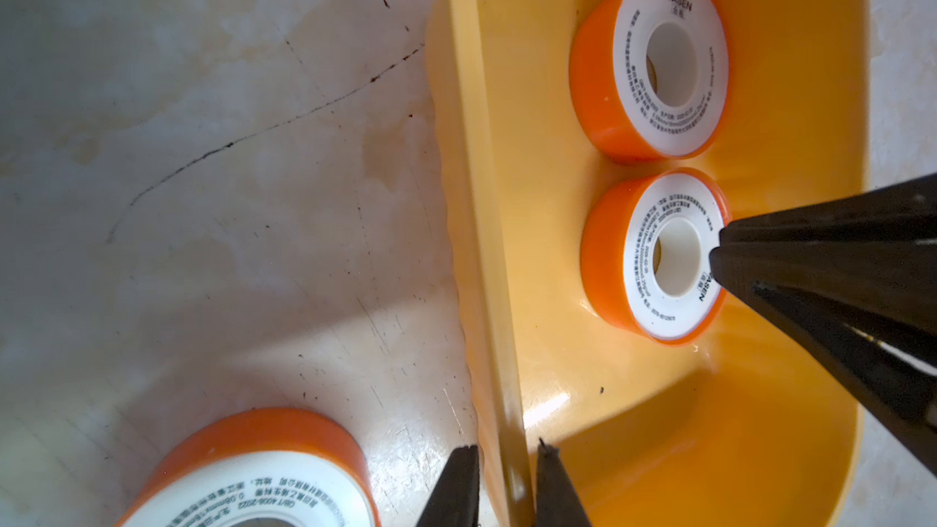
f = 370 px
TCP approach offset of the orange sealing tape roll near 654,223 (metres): 0.08
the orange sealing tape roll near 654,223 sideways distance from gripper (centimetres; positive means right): +6
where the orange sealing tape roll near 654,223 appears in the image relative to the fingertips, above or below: above
